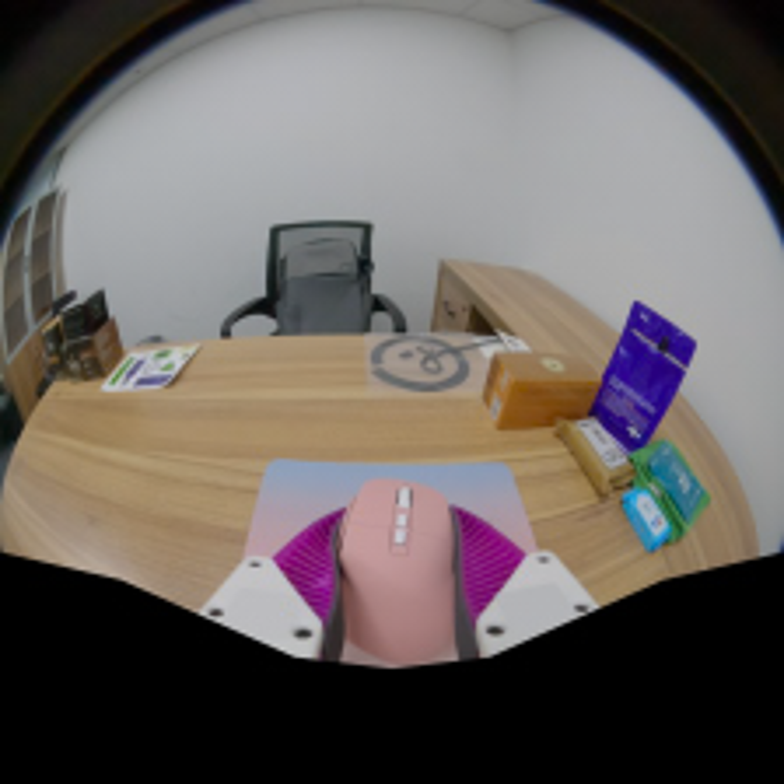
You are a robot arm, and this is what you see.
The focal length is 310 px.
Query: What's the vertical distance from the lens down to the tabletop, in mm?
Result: 253 mm
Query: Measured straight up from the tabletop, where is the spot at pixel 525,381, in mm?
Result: 71 mm
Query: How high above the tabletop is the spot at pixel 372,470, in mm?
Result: 0 mm
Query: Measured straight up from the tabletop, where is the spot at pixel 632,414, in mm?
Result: 46 mm
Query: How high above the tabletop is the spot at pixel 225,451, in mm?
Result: 0 mm
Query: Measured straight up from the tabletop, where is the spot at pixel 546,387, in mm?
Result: 63 mm
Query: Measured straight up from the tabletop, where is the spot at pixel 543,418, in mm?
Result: 16 mm
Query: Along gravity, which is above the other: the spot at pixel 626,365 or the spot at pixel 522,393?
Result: the spot at pixel 626,365
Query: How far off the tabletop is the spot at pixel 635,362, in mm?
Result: 112 mm
